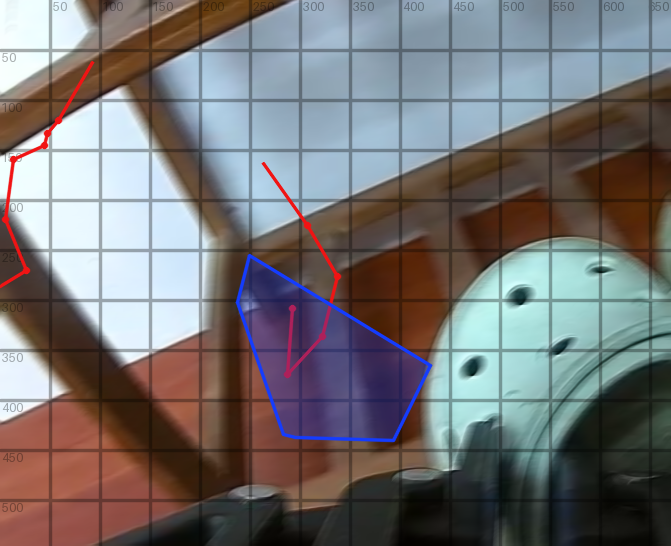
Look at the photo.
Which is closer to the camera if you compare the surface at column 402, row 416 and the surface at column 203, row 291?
The surface at column 402, row 416.

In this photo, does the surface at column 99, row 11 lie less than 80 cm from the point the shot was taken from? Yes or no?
Yes.

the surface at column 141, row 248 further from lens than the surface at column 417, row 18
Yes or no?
Yes.

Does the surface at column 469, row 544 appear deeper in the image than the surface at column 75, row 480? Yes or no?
No.

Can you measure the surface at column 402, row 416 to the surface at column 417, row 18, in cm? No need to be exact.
~22 cm.

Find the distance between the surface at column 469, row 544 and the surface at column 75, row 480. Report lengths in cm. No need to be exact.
~44 cm.

